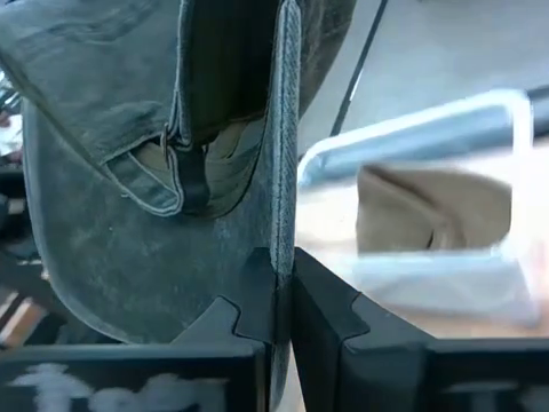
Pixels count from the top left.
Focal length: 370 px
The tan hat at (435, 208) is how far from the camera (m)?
The depth is 0.422 m.
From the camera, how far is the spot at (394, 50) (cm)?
I'd say 248.9 cm.
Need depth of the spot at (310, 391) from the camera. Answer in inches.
Depth: 3.1 in.
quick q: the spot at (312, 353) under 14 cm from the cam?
Yes.
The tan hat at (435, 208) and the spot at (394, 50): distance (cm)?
238.1 cm
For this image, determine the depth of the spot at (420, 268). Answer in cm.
The camera is 33.8 cm from the spot at (420, 268).
